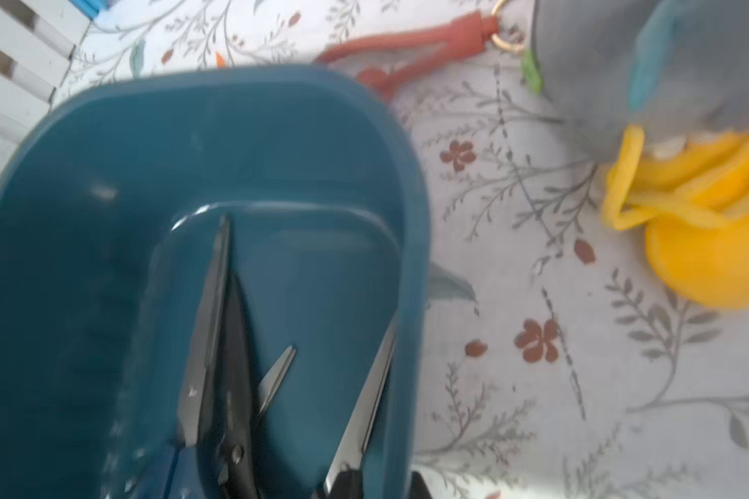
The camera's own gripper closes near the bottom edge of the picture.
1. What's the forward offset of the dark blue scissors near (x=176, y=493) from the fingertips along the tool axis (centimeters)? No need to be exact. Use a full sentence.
Only counting the approach direction, the dark blue scissors near (x=176, y=493) is forward of the fingertip plane by 3 centimeters.
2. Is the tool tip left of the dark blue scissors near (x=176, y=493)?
No.
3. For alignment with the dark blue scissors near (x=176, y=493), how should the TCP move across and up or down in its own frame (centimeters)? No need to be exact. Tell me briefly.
The gripper should go 8 centimeters left and 4 centimeters down.
